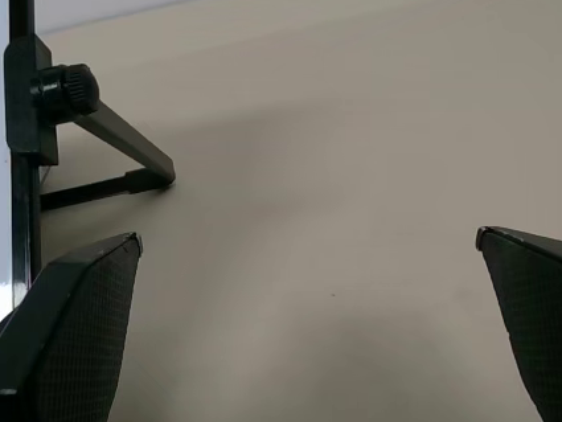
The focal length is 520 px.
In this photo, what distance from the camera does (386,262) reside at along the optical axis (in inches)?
7.74

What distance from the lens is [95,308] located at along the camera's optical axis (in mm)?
78

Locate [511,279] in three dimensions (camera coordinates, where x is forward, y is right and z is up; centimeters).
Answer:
(9.5, 4.1, -1.2)

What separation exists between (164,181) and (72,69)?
10.8 cm

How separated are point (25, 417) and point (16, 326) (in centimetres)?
1.2

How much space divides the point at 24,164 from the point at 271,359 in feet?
0.325

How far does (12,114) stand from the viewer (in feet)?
0.441

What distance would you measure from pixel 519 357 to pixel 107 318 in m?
0.070

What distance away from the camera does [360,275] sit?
0.639 ft

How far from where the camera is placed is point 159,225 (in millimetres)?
237

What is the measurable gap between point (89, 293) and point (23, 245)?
6.2 cm

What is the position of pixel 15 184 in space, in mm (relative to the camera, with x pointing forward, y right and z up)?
(129, -68, 7)

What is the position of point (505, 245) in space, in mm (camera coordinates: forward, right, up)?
(97, 41, -6)

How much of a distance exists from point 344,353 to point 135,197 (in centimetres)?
13.4

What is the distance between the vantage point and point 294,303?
192mm

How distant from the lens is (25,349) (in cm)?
6.1

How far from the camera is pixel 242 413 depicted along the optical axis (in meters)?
0.164

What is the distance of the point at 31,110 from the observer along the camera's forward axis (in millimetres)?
135
